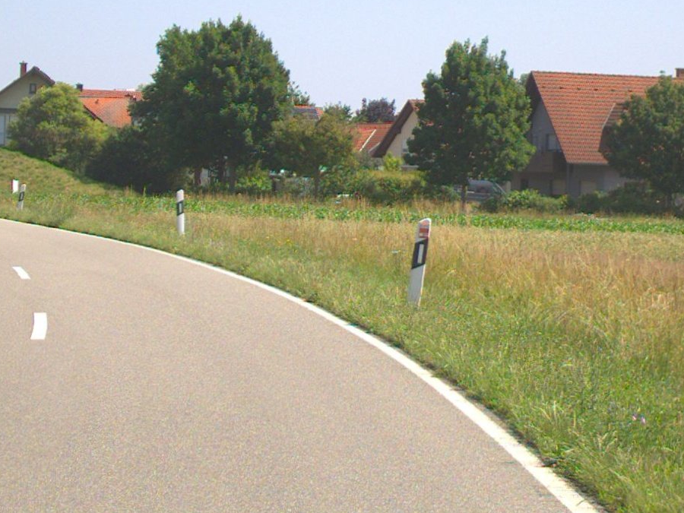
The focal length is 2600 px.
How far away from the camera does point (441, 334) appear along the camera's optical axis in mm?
21019

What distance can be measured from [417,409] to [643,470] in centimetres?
480

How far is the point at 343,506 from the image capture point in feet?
38.2

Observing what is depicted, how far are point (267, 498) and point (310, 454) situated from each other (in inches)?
74.1

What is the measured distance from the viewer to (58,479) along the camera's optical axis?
12628 mm

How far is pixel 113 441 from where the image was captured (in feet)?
47.0

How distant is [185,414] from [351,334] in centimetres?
715

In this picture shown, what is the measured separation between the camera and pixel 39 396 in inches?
667

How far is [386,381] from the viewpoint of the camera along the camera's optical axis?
60.1 feet

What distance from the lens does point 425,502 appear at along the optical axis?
38.8 feet

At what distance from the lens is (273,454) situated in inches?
547

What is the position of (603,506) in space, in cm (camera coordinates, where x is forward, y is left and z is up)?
(1180, -118, -112)

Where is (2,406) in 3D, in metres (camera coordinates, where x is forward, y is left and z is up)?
(16.34, 2.13, -0.94)

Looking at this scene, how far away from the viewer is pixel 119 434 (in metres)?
14.8

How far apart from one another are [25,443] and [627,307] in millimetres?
7955

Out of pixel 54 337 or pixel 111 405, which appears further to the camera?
pixel 54 337

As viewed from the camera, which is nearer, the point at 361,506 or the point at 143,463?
the point at 361,506

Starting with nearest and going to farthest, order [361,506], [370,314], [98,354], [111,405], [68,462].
[361,506], [68,462], [111,405], [98,354], [370,314]

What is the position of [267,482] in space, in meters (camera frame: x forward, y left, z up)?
(12.63, 0.36, -1.09)

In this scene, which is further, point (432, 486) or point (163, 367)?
point (163, 367)

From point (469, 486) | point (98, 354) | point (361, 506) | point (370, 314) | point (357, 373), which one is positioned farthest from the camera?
point (370, 314)

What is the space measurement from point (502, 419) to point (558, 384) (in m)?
0.60

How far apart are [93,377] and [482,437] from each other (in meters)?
4.48
